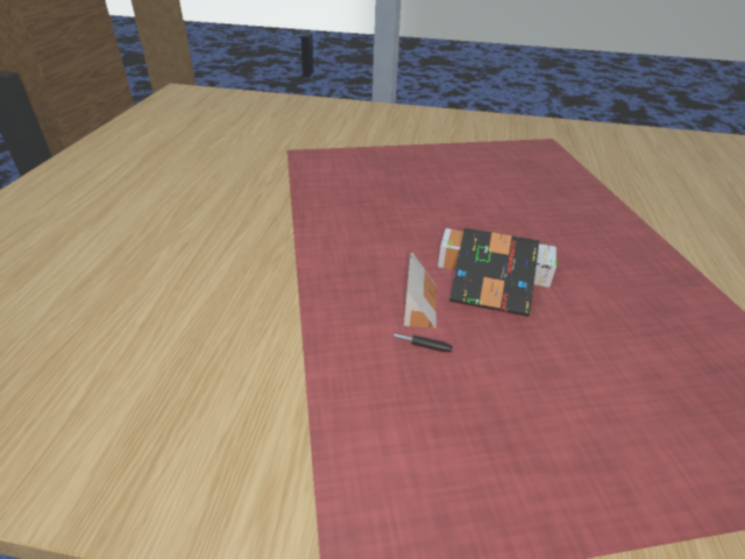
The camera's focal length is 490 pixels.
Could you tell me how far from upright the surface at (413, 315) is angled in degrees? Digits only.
0
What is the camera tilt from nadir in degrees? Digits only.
51
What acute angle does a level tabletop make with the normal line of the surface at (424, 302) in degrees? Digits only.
35
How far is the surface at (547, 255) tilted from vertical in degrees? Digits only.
90
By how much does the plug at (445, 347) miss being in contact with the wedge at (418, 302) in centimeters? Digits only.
1.7
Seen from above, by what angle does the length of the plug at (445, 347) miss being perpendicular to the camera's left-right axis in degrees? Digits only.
74
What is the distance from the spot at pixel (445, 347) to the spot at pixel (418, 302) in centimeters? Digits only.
4.8
